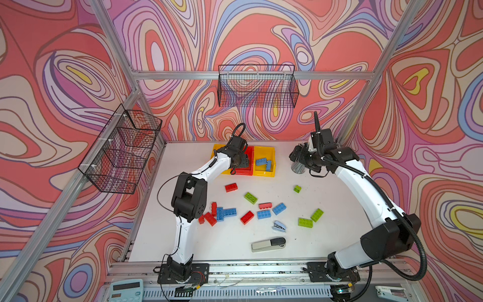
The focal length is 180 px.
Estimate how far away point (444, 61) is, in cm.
61.6
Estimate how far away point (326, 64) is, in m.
0.92
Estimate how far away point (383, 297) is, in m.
0.68
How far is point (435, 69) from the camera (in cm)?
64.9
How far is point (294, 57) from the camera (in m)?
0.90
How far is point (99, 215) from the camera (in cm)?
72.4
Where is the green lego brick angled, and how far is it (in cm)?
(318, 213), 90.1 cm
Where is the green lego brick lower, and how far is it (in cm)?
(307, 223), 86.7 cm
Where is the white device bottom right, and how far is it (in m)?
(393, 293), 0.691 m
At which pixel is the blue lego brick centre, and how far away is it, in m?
(264, 214), 0.902 m
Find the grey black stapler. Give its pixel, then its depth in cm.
(279, 242), 78.0 cm
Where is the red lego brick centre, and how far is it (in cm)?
(245, 219), 87.8 cm
